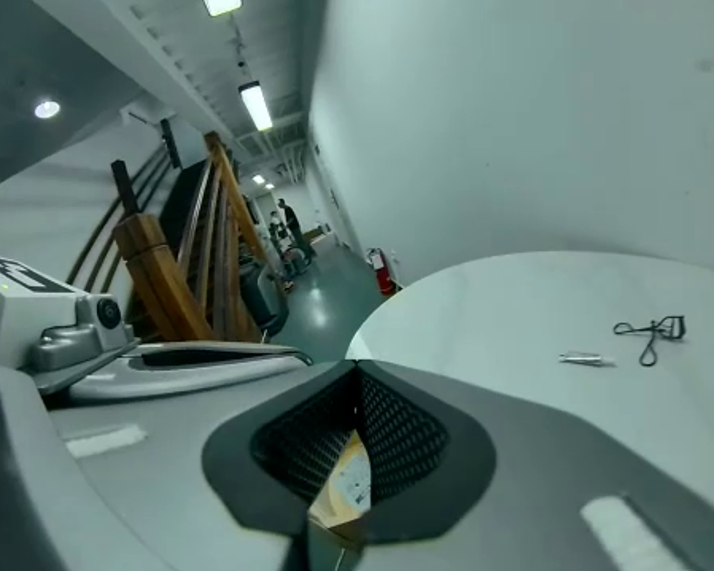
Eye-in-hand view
The depth of pixel (137, 210) is 234 cm.
From the viewpoint of this photo, pixel (509, 213) is 61 cm away.
The distance from the camera to pixel (307, 105) is 239 cm.
The camera sees pixel (217, 263) at a depth of 159 cm.
Weighing pixel (469, 78) against pixel (258, 67) for camera distance, the nearer is pixel (469, 78).
Straight-line distance, pixel (237, 279) to pixel (137, 210): 194 cm.
By my estimate, pixel (237, 279) is 206 cm from the camera.
